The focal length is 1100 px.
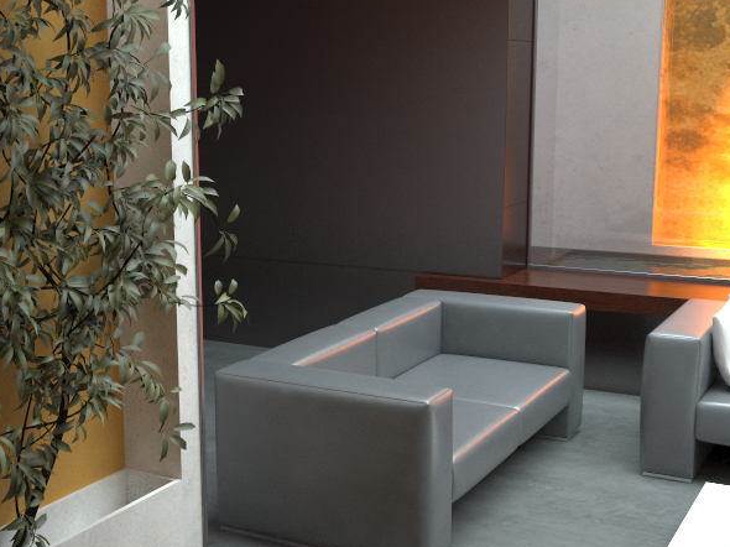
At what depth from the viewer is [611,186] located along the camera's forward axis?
21.9 ft

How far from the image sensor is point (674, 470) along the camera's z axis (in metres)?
4.94

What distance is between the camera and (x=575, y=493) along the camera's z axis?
4804 mm

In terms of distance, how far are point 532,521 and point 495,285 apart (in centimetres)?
220

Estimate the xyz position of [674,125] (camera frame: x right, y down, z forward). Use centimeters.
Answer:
(177, -85, 645)

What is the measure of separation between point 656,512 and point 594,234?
97.8 inches

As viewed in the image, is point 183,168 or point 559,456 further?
point 559,456

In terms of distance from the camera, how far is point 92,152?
129 inches

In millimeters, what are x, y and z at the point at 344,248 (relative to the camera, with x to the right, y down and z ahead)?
(-132, -161, 6989)

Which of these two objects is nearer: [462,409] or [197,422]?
[197,422]

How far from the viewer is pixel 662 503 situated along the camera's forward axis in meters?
4.71

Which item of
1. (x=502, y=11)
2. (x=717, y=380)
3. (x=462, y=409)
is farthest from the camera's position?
(x=502, y=11)

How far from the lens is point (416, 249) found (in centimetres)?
677

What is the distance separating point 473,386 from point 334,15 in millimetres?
2820

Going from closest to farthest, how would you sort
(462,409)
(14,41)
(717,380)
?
(14,41), (462,409), (717,380)

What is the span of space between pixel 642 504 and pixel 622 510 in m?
0.12

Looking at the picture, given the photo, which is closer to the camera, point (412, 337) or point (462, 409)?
point (462, 409)

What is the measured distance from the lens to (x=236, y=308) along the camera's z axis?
11.7 ft

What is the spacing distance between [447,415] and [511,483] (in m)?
1.10

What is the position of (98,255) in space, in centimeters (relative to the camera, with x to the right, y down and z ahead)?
(-90, -6, 367)

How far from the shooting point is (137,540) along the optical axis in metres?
3.58

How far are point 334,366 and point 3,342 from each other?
1.76 m

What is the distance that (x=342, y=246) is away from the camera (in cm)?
700
